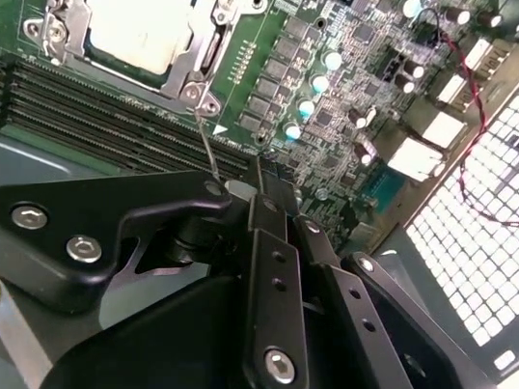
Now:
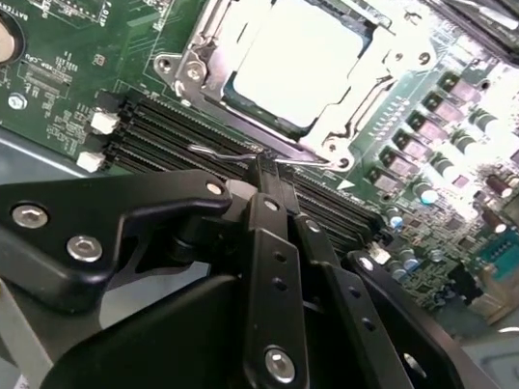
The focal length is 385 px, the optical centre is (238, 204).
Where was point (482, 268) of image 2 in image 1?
[369, 204]
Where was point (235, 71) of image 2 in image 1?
[89, 28]
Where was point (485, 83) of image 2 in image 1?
[320, 21]
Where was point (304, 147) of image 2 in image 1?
[168, 94]
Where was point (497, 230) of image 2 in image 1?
[363, 161]
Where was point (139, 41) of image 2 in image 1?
[7, 8]
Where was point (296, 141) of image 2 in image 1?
[159, 89]
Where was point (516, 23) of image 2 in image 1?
out of view
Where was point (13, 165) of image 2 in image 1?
out of view
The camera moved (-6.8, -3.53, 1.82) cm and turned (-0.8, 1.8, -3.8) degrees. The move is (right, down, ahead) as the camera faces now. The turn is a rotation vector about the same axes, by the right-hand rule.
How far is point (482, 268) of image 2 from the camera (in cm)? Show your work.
Same point in image 1: (369, 204)
Lens distortion: small
With the camera's turn undone = (369, 204) rotated by (0.8, -1.8, 3.8) degrees = (356, 207)
Parallax in x = 356 - 482 = -126 px
Pixels from centre = 356 - 238 = 118 px
Depth = (focal length * move right - pixels from centre * move ahead) / parallax = (385 * (-6.8) - 118 * 1.82) / (-126) = (-2618 - 214.76) / (-126) = -2832.76 / (-126) = 22.5 cm
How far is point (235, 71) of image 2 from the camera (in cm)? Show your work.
Same point in image 1: (89, 28)
Lens distortion: small
With the camera's turn undone = (89, 28) rotated by (0.8, -1.8, 3.8) degrees = (86, 9)
Parallax in x = 86 - 235 = -149 px
Pixels from centre = 86 - 238 = -152 px
Depth = (focal length * move right - pixels from centre * move ahead) / parallax = (385 * (-6.8) - (-152) * 1.82) / (-149) = (-2618 - (-276.64)) / (-149) = -2341.36 / (-149) = 15.7 cm
